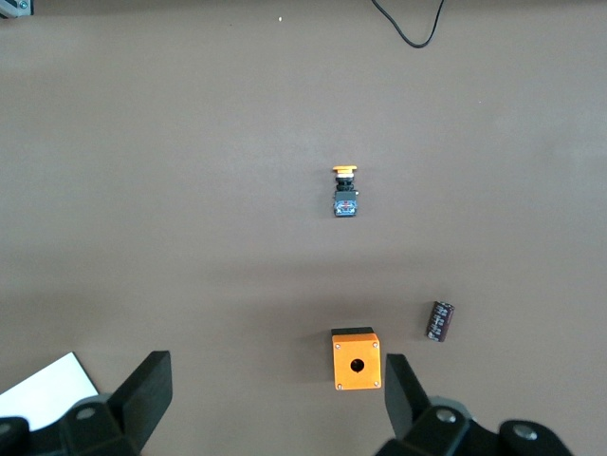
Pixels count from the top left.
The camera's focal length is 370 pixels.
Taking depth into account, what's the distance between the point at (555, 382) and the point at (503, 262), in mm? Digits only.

234

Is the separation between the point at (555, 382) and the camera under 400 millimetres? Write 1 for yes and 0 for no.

0

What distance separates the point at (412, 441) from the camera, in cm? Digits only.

9.4

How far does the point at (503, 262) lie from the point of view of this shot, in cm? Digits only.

61.9

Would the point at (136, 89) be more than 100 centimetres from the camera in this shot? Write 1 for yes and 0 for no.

0

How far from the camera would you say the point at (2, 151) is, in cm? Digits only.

61.4

